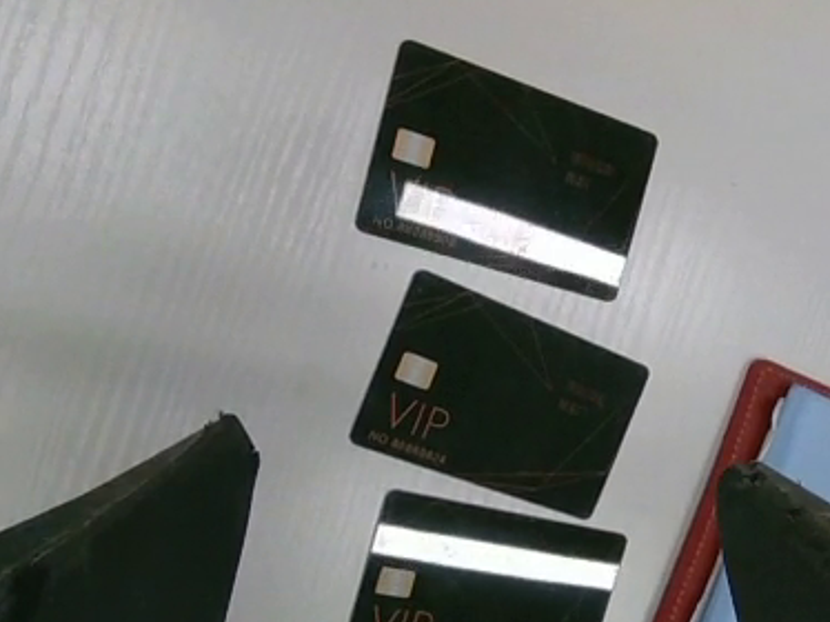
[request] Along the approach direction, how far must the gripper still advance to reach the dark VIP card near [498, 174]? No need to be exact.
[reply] 13cm
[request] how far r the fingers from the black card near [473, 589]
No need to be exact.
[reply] 13cm
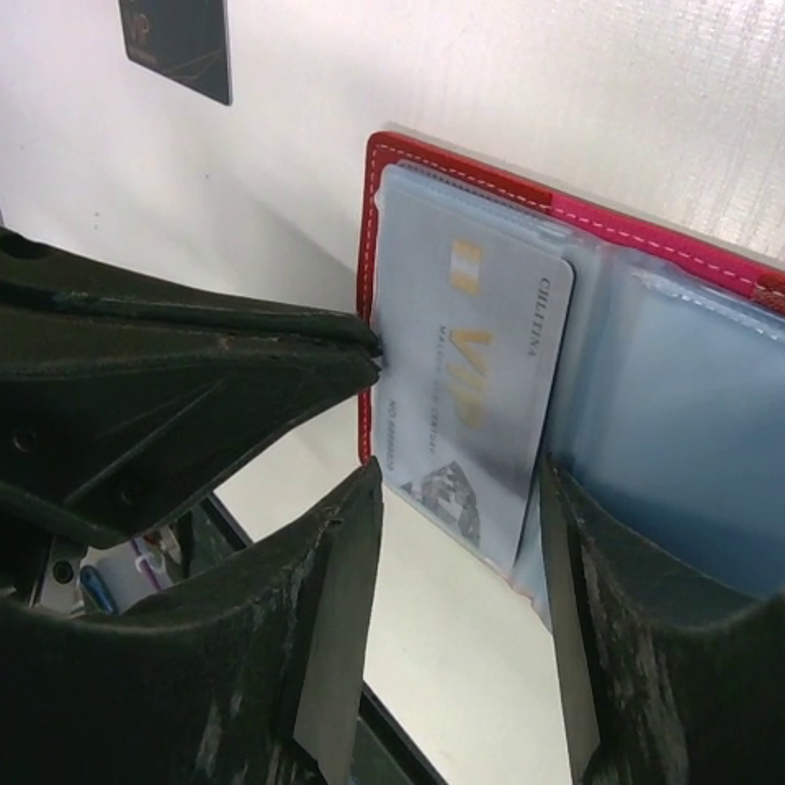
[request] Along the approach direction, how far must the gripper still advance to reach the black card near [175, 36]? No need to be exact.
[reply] 16cm
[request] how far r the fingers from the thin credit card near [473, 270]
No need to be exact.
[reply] 5cm
